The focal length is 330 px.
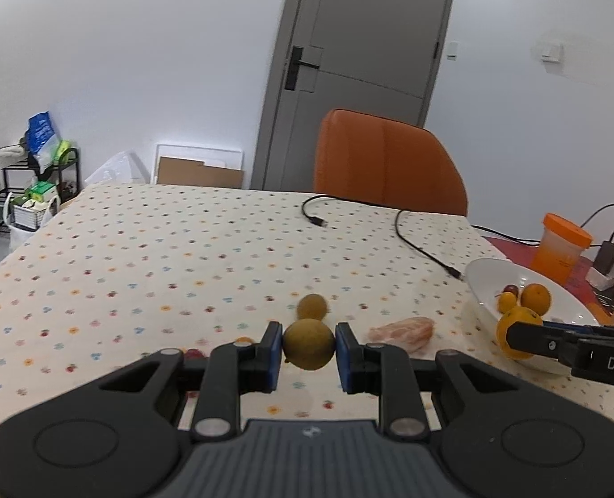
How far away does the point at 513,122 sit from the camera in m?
1.064

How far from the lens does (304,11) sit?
1348mm

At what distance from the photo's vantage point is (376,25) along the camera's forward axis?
4.678ft

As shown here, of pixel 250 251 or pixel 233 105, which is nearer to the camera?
pixel 250 251

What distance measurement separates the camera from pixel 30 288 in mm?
224

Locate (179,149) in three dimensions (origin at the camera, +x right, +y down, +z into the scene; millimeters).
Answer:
(-656, -511, 1572)

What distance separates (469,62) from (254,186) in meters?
1.294

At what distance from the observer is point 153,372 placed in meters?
0.085

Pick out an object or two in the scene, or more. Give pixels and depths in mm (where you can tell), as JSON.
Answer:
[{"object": "small red fruit", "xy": [194, 352]}, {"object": "yellow-green fruit", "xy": [309, 344], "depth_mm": 130}, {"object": "dotted tablecloth", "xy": [145, 266], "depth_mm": 299}]

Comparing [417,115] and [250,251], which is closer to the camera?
[250,251]

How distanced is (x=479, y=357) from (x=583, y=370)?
16.2 centimetres

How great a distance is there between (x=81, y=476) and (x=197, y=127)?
173.4 centimetres

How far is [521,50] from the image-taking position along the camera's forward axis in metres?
0.952

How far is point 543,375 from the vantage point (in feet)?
0.827

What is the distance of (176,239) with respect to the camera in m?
0.356

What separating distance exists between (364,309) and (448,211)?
1.986 ft

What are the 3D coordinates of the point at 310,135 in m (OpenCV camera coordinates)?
(0.019, -0.592, 1.666)

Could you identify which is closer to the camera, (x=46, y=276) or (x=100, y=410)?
(x=100, y=410)
